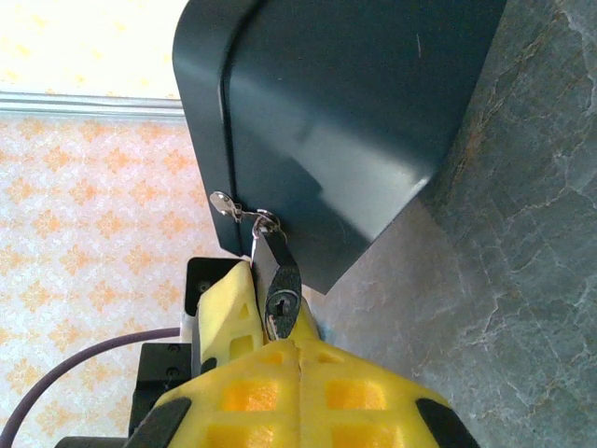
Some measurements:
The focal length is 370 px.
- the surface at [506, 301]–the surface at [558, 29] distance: 102 mm
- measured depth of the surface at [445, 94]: 105 mm
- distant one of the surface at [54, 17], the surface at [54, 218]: The surface at [54, 218]
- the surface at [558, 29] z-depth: 124 mm
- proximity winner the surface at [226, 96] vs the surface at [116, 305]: The surface at [226, 96]
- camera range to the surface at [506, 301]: 150 mm
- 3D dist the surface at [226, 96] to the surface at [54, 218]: 793 mm
